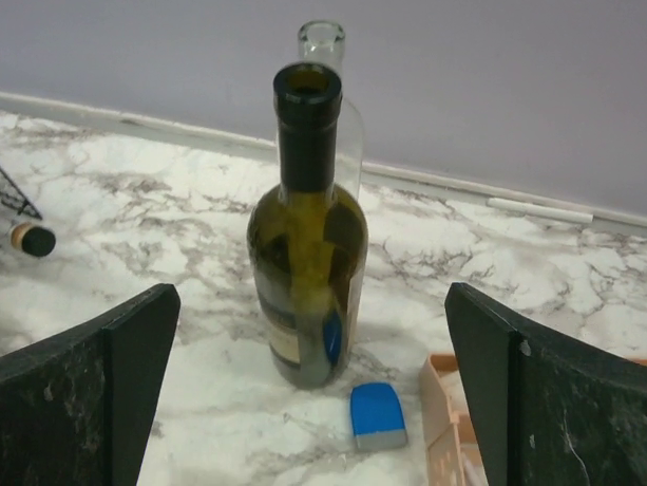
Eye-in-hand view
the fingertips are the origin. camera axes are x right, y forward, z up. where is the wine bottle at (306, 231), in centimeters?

[-0.7, 10.4, 2.1]

